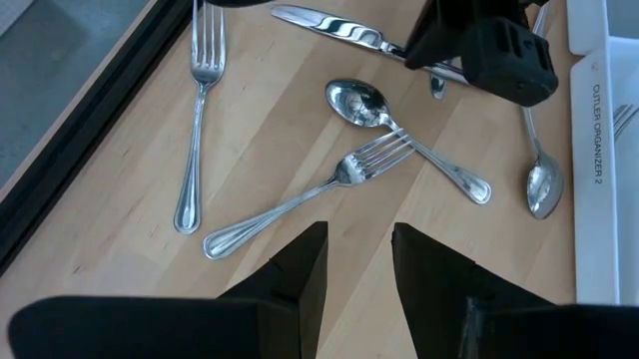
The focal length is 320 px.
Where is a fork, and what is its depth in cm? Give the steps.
Position in the image: (373, 159)
Edge pixels: (205, 252), (410, 138)
Apparent size = √((410 - 205)² + (252 - 138)²) = 235 px
Physical size ≈ 20.2 cm
Depth = focal length · physical size / apparent size = 320 · 20.2 / 235 = 27.5 cm
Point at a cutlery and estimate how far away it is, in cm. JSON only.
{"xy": [544, 188], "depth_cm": 30.2}
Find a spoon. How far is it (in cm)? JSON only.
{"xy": [355, 100], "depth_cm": 28.7}
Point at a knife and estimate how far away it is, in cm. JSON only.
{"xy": [322, 23], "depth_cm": 29.3}
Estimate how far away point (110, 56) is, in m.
0.253
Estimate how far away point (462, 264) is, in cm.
7.4
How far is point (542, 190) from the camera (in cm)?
30.1
